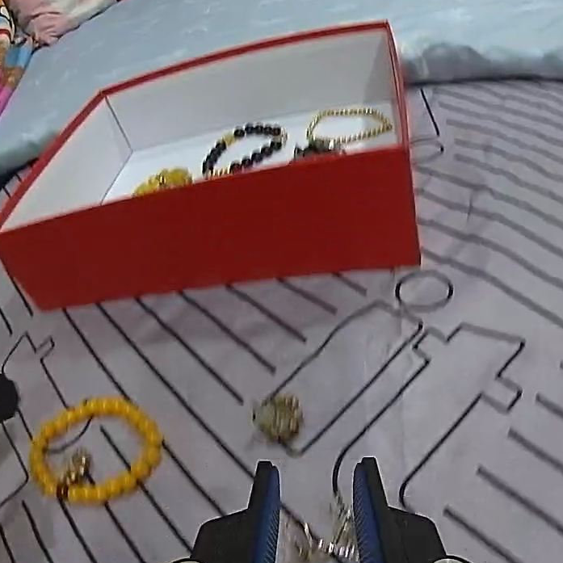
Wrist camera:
**Could you check if the small gold brooch at (278,418) is to the left or right of the gold charm at (77,468) in this image?**
right

**To put the gold charm at (77,468) where the red box at (224,241) is, should it go right or left in the photo?**
right

**From this view, does the small gold brooch at (278,418) appear narrower than 4 cm? True or false?**
True

**On screen, is the red box at (224,241) positioned down or up compared with the small gold brooch at (278,418)?**
up

